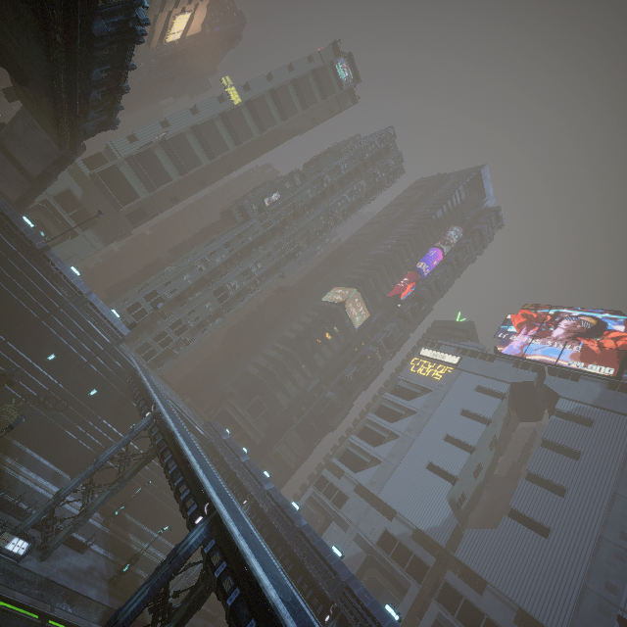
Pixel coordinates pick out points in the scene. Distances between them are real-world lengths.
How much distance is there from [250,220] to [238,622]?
55.5 metres

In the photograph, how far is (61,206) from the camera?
4559 centimetres

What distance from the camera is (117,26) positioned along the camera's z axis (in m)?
14.8

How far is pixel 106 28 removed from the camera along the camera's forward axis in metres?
13.8

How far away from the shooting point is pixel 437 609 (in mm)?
38656

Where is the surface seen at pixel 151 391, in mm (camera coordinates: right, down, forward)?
(-14716, 7069, 28453)

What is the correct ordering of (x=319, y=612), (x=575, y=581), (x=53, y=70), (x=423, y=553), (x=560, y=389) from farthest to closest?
(x=560, y=389)
(x=423, y=553)
(x=575, y=581)
(x=319, y=612)
(x=53, y=70)

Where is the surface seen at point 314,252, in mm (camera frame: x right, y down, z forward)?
(322, -13428, 68750)

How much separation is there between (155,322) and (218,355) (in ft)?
86.5

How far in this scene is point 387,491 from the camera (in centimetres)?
5266

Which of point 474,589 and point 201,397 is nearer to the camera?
point 474,589

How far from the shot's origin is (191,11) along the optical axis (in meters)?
60.8

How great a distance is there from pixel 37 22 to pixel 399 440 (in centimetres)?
6467

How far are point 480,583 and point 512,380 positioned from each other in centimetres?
3229

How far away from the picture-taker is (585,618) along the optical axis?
33000 millimetres

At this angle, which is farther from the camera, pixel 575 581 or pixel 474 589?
pixel 474 589

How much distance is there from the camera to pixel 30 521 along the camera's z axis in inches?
855

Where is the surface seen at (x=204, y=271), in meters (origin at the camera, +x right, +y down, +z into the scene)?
(-18.65, -7.11, 53.53)

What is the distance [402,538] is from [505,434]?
28555 millimetres

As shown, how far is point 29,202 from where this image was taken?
116ft

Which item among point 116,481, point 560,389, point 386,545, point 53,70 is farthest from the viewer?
point 560,389

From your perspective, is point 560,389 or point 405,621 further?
point 560,389

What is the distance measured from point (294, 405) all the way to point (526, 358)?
155ft
